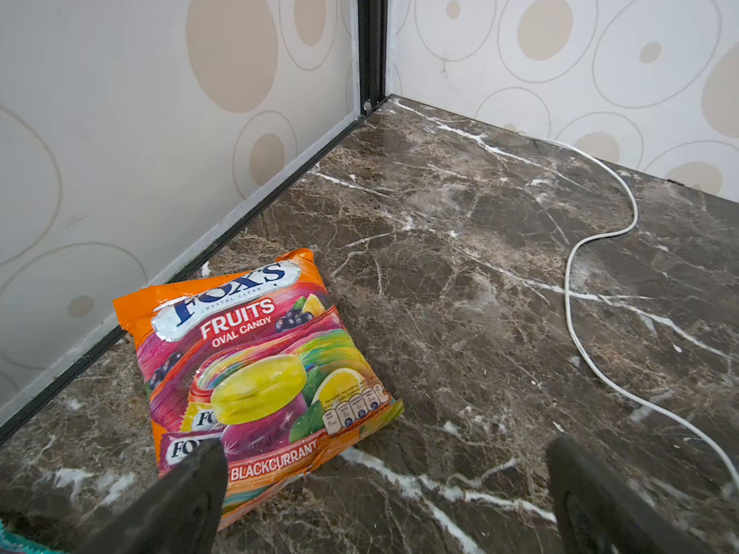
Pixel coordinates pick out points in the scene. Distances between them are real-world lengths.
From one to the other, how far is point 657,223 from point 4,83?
0.514m

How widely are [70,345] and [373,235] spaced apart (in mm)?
267

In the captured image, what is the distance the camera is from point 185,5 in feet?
0.841

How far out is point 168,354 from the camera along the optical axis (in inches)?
8.08

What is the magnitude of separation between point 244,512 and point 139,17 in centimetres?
30.6

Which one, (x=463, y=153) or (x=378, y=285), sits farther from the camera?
(x=463, y=153)

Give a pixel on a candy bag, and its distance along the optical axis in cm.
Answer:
(247, 365), 19.5 cm

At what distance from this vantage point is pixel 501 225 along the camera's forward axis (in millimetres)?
307

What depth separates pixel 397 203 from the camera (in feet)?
1.066

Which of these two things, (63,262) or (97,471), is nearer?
(97,471)

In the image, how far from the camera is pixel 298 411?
0.182 m

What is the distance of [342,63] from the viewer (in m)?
0.445

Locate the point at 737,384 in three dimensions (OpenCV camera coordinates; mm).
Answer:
(260, 71, 216)

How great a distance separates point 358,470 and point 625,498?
0.492 ft

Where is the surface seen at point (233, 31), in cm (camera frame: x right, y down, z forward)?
(-12.2, -20.7, 29.7)

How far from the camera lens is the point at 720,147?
343 millimetres

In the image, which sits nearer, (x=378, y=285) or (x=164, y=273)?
(x=378, y=285)

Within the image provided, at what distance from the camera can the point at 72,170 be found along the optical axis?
23.8 centimetres
